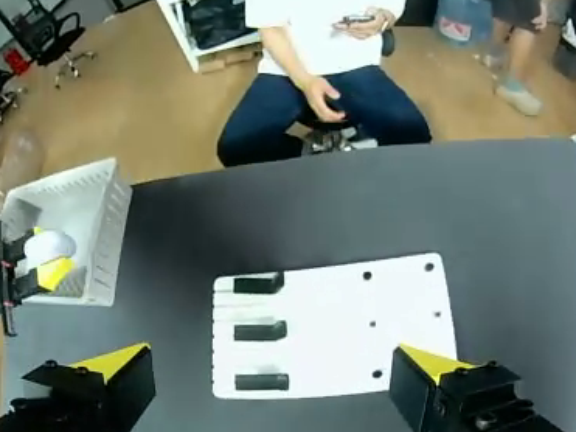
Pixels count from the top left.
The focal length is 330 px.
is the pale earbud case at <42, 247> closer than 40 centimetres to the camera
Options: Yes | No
Yes
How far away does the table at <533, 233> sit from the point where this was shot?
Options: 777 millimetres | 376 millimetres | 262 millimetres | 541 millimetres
376 millimetres
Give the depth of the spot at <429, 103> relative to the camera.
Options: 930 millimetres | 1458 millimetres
1458 millimetres
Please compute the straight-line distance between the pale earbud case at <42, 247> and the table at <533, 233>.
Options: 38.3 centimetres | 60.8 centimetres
60.8 centimetres
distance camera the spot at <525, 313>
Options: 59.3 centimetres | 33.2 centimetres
33.2 centimetres
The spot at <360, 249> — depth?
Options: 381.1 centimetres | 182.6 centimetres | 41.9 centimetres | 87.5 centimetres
41.9 centimetres
